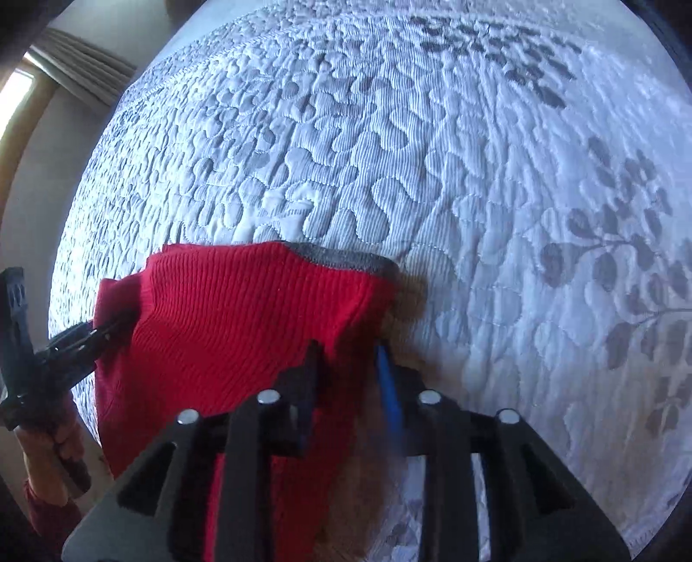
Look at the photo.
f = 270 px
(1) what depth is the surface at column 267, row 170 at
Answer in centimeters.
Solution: 17.6 centimetres
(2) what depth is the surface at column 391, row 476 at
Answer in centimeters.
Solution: 11.5 centimetres
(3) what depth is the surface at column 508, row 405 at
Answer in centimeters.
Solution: 10.6 centimetres
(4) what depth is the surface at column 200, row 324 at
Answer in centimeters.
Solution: 14.0 centimetres
